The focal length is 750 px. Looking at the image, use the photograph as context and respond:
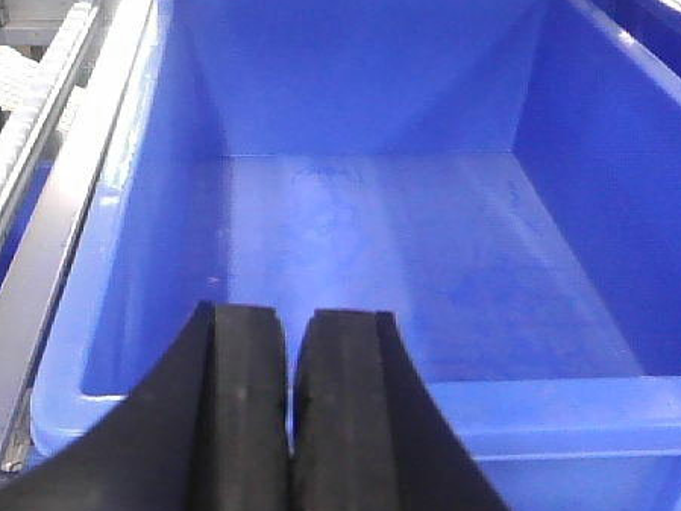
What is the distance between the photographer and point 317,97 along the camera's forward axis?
67.9 centimetres

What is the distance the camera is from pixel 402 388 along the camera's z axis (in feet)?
0.33

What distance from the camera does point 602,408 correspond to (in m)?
0.27

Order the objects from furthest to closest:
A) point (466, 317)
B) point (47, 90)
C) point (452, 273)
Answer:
point (47, 90) → point (452, 273) → point (466, 317)

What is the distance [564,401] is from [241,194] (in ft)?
1.43

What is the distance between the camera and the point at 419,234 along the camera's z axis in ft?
2.06

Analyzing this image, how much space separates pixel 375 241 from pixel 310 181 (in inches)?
4.09

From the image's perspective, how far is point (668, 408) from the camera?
10.76 inches

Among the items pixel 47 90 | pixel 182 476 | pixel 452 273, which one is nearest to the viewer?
pixel 182 476

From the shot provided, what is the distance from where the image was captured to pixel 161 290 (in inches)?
18.19

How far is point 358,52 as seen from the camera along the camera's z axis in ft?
2.15

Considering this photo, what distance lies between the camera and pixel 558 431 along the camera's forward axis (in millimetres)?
263

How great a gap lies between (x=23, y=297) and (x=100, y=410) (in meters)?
0.30

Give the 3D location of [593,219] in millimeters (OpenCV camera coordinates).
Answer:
(187, -28, 580)

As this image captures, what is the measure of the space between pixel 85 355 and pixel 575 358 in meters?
0.35

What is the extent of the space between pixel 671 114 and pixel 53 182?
0.47m

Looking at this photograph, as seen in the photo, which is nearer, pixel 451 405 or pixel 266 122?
pixel 451 405

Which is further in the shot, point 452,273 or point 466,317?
point 452,273

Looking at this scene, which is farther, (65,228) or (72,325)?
(65,228)

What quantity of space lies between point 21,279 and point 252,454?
0.49m

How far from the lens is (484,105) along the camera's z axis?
704mm

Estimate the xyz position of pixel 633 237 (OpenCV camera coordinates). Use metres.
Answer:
(0.194, -0.013, 0.525)

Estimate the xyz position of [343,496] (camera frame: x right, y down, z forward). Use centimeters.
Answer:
(0.0, 2.5, 8.0)
